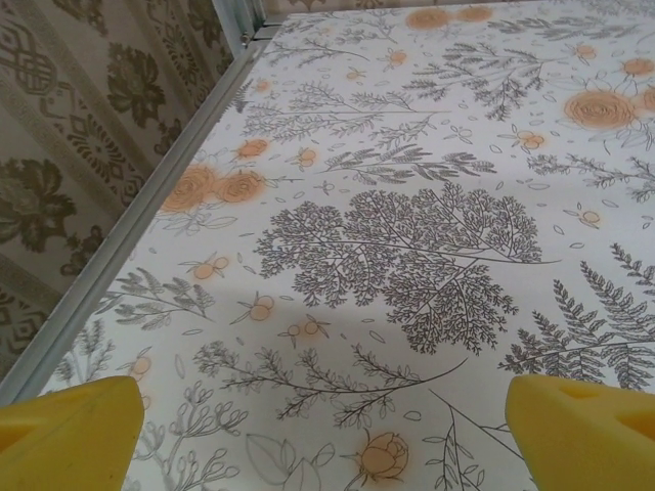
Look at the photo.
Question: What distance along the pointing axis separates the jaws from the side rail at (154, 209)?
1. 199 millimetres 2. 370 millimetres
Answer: 1. 199 millimetres

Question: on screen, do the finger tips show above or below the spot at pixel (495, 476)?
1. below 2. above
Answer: 2. above

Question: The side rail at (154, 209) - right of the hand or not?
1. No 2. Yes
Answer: 1. No

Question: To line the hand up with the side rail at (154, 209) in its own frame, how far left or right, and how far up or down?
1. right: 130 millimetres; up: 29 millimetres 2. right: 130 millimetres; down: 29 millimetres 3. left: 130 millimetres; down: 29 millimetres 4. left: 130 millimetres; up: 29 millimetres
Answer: 3. left: 130 millimetres; down: 29 millimetres

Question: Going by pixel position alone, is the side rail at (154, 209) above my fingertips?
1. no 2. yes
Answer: 2. yes

